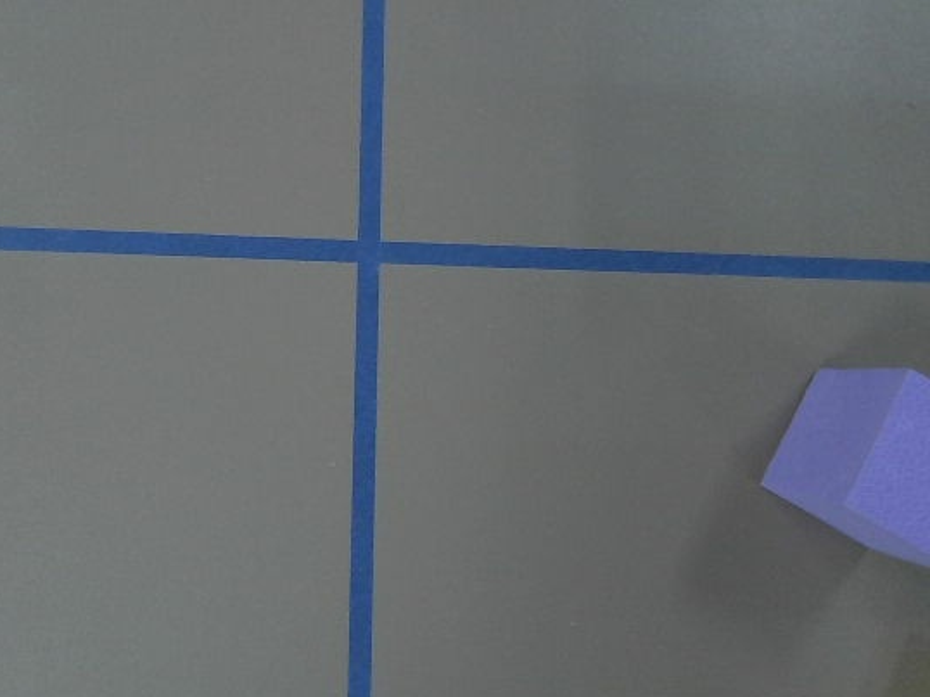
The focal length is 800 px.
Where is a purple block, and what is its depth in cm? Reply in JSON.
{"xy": [863, 464], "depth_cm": 30.5}
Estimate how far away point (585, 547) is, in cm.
35.8
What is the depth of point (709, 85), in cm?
37.3
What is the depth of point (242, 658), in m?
0.345
